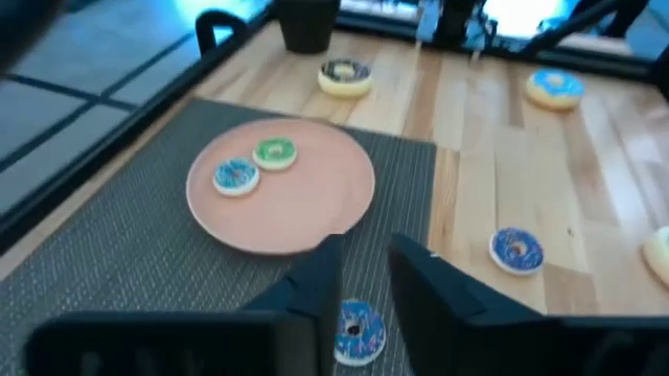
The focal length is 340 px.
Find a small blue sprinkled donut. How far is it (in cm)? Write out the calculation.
Position in the image: (235, 173)
Endpoints: (213, 177), (258, 177)
Span in pixels = 258 − 213 = 45 px
Real span ≈ 4.8 cm
Depth = focal length × real span ÷ span in pixels = 340 × 4.8 ÷ 45 = 36.3 cm
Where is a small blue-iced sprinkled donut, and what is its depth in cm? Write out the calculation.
Position in the image: (516, 252)
Endpoints: (490, 246), (542, 257)
Span in pixels = √((542 − 490)² + (257 − 246)²) = 53 px
Real span ≈ 4.8 cm
Depth = focal length × real span ÷ span in pixels = 340 × 4.8 ÷ 53 = 30.8 cm
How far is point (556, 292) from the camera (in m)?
0.311
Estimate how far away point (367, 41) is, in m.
0.660
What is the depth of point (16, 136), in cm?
174.9
